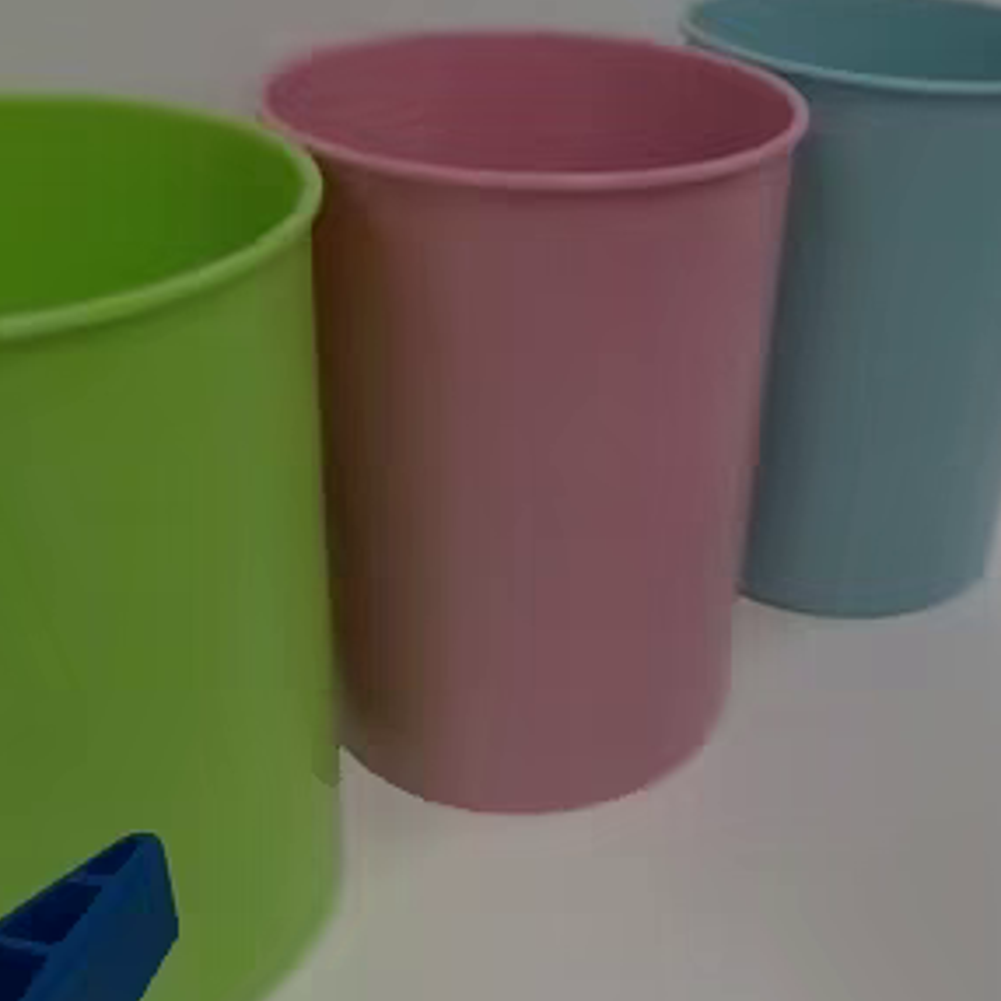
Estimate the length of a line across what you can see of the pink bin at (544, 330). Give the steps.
True size: about 26.7 cm
Edges: (533, 33), (533, 806)
Size in the image = 806 - 33 = 773 px
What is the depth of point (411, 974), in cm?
40.4
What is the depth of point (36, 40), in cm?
45.2
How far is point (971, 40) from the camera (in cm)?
58.1
